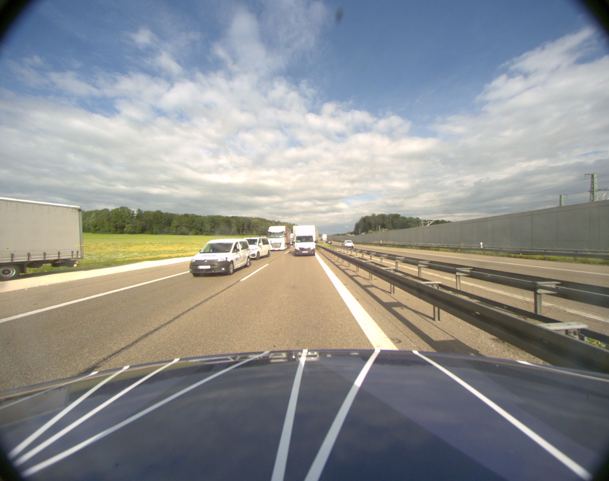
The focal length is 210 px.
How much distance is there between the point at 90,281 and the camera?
1047cm

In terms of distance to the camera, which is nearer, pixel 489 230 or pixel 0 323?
pixel 0 323

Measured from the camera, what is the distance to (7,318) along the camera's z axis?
5140 millimetres

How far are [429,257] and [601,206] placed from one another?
46.8 ft

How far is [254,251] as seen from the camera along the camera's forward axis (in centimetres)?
1754

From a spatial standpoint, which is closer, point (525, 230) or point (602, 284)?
point (602, 284)

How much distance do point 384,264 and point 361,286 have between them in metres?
7.49

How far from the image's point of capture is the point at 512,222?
25.7m

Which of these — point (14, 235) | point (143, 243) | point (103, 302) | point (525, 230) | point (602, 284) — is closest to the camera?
point (103, 302)

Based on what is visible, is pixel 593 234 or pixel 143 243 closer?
pixel 593 234

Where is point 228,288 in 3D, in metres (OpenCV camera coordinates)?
(-2.80, 1.66, 7.80)

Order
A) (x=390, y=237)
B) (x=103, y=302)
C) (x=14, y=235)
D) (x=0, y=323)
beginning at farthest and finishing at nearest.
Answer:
1. (x=390, y=237)
2. (x=14, y=235)
3. (x=103, y=302)
4. (x=0, y=323)

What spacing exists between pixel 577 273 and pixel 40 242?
1080 inches

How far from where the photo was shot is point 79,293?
305 inches

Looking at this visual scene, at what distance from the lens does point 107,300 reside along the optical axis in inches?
264

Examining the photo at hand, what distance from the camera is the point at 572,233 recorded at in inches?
788

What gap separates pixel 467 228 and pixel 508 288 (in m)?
35.1

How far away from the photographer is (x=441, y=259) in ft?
59.4

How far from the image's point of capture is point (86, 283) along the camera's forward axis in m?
9.81

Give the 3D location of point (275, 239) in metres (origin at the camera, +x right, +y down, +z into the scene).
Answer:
(-4.60, -0.46, 32.53)

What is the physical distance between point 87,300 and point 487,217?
128 ft

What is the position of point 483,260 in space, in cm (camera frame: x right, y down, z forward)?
(1431, 139, 1718)

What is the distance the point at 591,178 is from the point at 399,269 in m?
47.9
